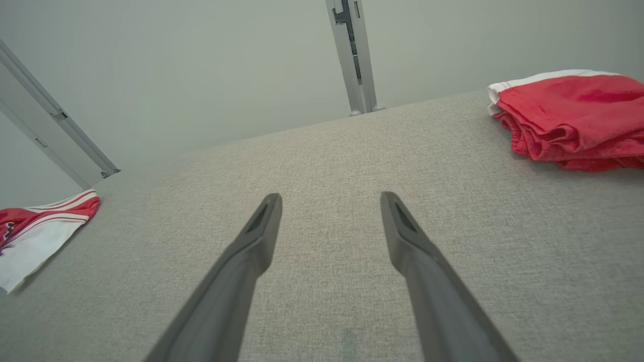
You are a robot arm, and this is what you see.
Query: Can you see whether the point at <590, 188> or the point at <425, 253> is farther from the camera?
A) the point at <590, 188> B) the point at <425, 253>
Result: A
Query: Is the point at <208, 160> more in the foreground than the point at <308, 214>?
A) No B) Yes
Result: A
Query: The point at <532, 151> is how far from the camera?
A) 21.6 centimetres B) 14.4 centimetres C) 32.6 centimetres
Result: A
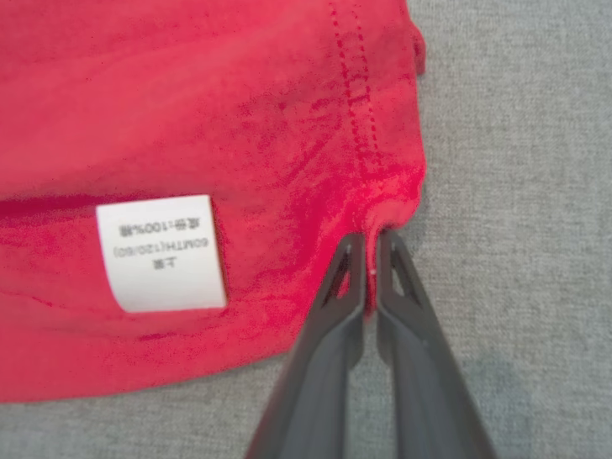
Query: Can you see whether the point at <530, 361> or the point at <439, 81> is farther from the camera?
A) the point at <439, 81> B) the point at <530, 361>
Result: A
Query: The point at <543, 258> is how far from the camera?
A) 11.7 centimetres B) 42.6 centimetres C) 27.7 centimetres D) 18.0 centimetres
Result: A
